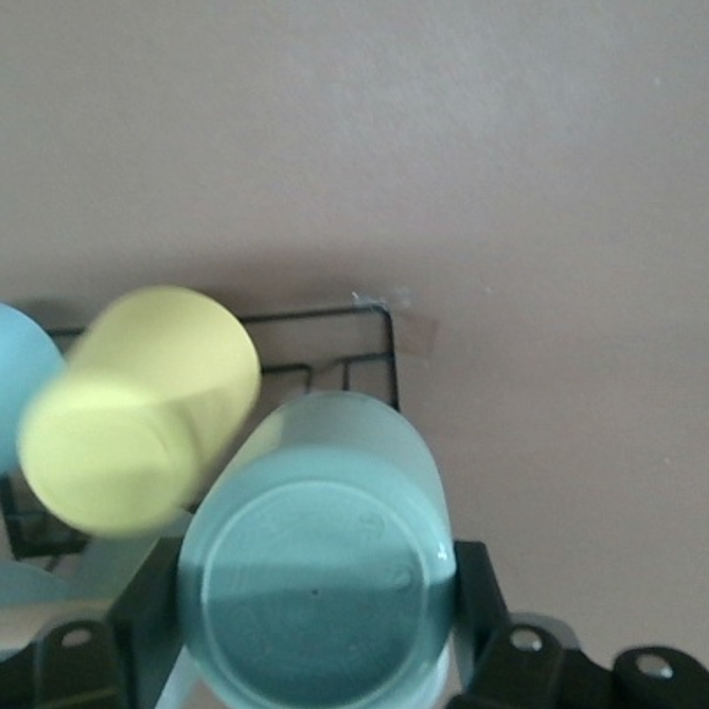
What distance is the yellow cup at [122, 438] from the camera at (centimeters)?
about 21.5 centimeters
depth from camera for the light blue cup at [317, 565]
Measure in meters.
about 0.136 meters
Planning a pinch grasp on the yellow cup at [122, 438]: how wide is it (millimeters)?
about 60 millimeters
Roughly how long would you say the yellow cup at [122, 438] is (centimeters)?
about 10.1 centimeters
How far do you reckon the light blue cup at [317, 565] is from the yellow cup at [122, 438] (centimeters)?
about 10.5 centimeters
